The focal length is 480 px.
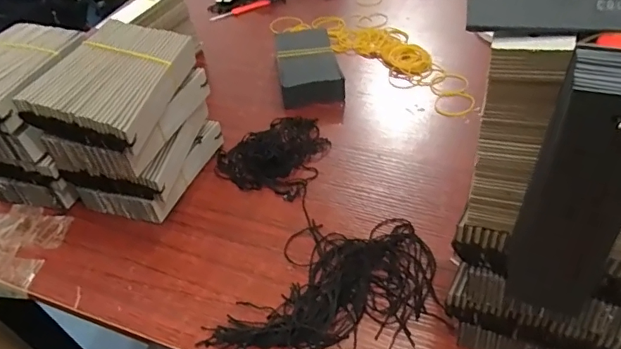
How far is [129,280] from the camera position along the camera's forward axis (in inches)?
17.42

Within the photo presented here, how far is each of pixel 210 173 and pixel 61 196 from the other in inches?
5.99

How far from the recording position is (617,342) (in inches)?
11.43

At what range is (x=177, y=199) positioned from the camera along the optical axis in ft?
1.644

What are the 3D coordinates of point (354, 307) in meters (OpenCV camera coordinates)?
(0.036, 0.109, 0.392)

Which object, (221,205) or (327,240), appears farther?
(221,205)

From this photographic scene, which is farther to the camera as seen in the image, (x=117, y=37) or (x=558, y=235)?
(x=117, y=37)

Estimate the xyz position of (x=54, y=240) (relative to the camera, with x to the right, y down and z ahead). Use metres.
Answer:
(-0.257, 0.067, 0.482)

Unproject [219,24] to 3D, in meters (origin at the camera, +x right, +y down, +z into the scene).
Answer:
(-0.147, -0.243, 0.775)

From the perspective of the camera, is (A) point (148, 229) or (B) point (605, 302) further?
(A) point (148, 229)

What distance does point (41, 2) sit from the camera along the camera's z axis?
1.513 m

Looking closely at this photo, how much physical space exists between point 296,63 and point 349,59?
0.097 meters

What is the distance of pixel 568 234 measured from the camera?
205 mm

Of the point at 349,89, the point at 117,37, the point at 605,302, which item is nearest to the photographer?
the point at 605,302

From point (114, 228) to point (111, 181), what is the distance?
0.054m

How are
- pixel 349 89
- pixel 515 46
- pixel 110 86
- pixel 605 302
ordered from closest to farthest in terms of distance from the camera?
pixel 515 46 → pixel 605 302 → pixel 110 86 → pixel 349 89

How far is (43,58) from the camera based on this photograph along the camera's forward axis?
0.446 metres

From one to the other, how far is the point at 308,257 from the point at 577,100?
0.999 feet

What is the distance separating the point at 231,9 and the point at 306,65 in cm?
27.1

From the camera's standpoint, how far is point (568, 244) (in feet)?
0.685

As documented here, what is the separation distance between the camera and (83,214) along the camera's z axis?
503 mm

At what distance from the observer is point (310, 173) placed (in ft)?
1.681
